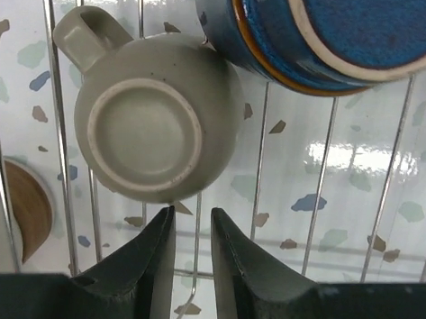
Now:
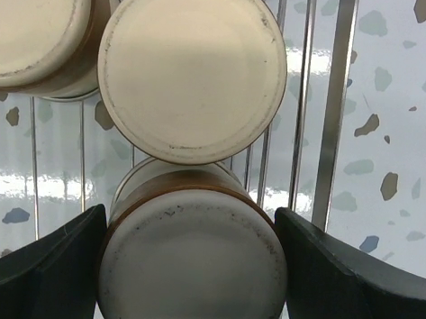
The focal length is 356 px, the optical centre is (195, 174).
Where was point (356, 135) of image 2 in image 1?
out of view
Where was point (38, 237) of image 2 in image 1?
[330, 228]
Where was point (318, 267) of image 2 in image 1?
on the gripper
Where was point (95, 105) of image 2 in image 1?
out of view
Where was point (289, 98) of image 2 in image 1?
out of view
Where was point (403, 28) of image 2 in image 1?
out of view
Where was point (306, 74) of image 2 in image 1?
out of view
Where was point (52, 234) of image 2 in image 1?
on the gripper
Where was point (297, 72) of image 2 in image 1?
out of view
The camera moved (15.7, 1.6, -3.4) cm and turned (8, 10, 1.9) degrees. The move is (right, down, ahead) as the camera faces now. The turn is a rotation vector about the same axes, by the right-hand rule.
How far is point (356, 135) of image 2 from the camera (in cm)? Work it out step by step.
Match in image 1: out of view, so can't triangulate
Depth ≈ 24.1 cm
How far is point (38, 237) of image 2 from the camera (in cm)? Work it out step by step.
Match in image 1: (330, 228)
Lens distortion: small
Without the rotation = (330, 228) rotated by (-8, -10, -1.9) degrees = (268, 273)
Disparity in x = 268 − 38 = 230 px
Pixels from centre = 268 − 195 = 73 px
Depth = (focal length × move right − pixels from centre × move ahead) ÷ disparity = (356 × 15.7 − 73 × (-3.4)) ÷ 230 = (5589.2 − (-248.2)) ÷ 230 = 5837.4 ÷ 230 = 25.4 cm
